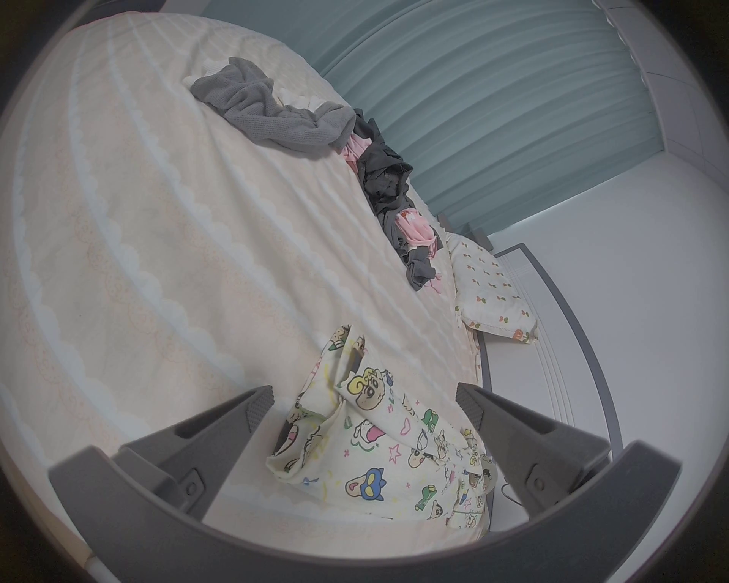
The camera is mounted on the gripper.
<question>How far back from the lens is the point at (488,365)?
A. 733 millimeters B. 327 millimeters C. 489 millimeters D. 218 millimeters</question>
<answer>A</answer>
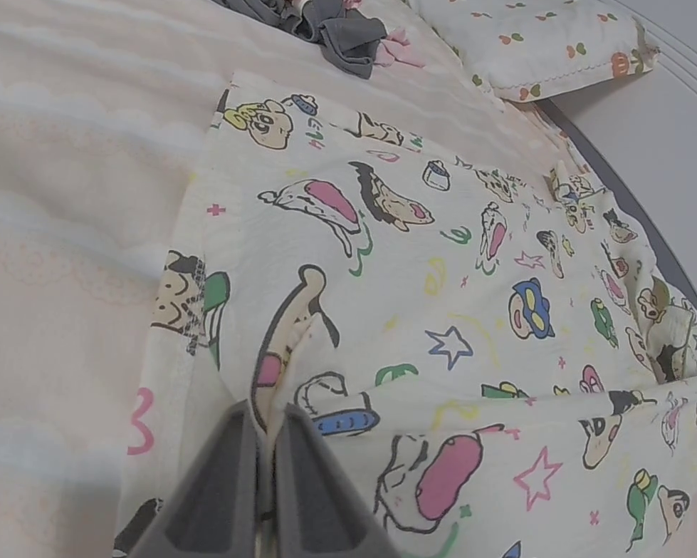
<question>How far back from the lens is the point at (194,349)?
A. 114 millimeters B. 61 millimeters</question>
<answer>A</answer>
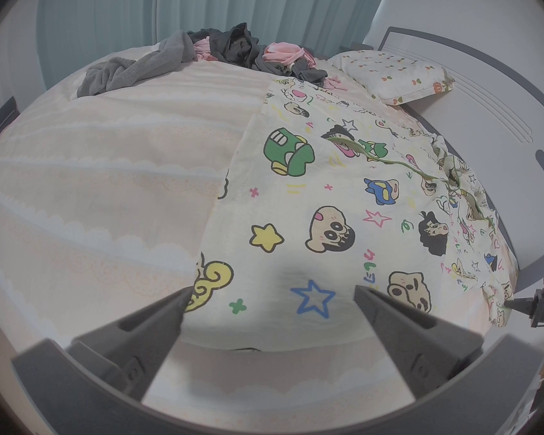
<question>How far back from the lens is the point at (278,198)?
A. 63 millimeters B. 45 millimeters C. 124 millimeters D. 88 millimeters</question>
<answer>C</answer>
